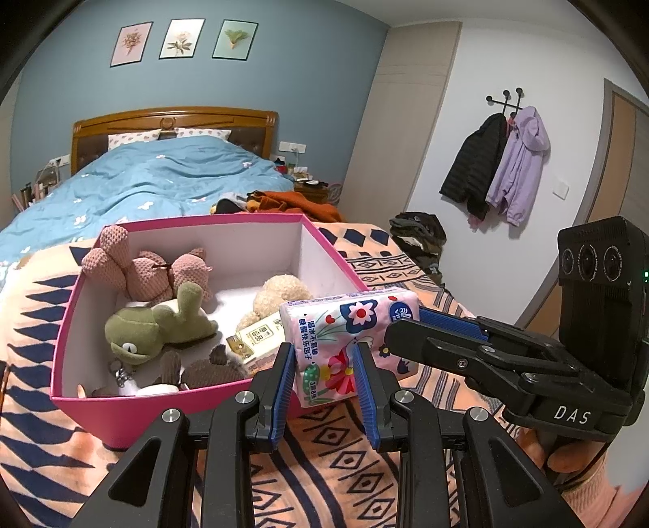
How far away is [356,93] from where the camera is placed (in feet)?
6.047

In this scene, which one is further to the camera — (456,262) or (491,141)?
(456,262)

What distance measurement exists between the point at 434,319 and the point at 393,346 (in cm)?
3.4

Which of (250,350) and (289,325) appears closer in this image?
(289,325)

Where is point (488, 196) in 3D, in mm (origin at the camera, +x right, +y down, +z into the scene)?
(883, -482, 1096)

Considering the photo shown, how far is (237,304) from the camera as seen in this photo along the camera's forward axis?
12.94 inches

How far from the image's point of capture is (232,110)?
1.501m

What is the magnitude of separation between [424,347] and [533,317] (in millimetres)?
1491

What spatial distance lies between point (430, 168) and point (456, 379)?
66.31 inches

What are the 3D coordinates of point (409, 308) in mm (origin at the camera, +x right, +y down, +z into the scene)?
(47, 13, 136)

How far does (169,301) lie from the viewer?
22.9 centimetres

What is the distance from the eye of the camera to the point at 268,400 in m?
0.077

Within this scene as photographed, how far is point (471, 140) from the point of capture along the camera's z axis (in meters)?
1.187

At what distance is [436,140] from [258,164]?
1263mm

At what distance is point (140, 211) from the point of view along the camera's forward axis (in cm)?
60.7

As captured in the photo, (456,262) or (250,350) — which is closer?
(250,350)

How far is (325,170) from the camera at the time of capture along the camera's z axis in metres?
2.258
